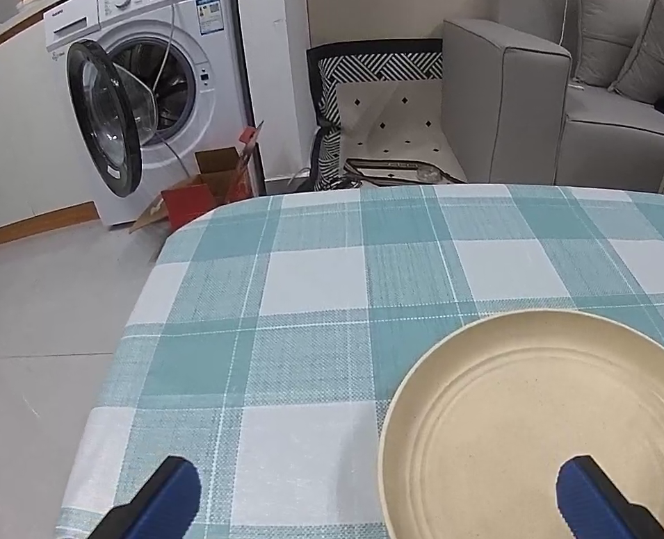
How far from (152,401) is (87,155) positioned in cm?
132.0

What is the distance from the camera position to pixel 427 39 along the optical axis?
4.892 ft

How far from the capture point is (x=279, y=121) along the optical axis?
4.065ft

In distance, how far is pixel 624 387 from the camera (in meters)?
0.204

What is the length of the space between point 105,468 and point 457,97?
4.726 ft

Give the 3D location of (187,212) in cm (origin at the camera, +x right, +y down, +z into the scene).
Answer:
(-37.1, -15.3, 104.9)

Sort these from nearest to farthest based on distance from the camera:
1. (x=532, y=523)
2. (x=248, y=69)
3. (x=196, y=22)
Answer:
(x=532, y=523) → (x=196, y=22) → (x=248, y=69)

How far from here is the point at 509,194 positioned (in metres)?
0.404

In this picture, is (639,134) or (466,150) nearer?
(639,134)

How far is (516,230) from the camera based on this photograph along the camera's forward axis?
352 mm

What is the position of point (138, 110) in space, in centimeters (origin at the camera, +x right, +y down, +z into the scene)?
(-50.1, -42.4, 97.1)

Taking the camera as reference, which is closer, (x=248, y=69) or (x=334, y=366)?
(x=334, y=366)

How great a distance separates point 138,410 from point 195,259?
156 mm

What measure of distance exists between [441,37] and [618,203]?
1404 millimetres

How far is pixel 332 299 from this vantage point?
0.302 m

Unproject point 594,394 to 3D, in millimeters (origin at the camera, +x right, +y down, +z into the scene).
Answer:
(155, 70, 210)

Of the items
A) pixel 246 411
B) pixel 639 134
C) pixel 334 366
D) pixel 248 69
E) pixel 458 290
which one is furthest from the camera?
pixel 248 69

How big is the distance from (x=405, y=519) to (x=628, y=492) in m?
0.121

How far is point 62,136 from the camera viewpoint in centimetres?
128.8

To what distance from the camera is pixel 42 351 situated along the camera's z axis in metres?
0.974

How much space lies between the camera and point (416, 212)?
386 mm

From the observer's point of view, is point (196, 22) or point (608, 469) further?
point (196, 22)

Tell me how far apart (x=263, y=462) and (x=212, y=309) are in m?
0.136
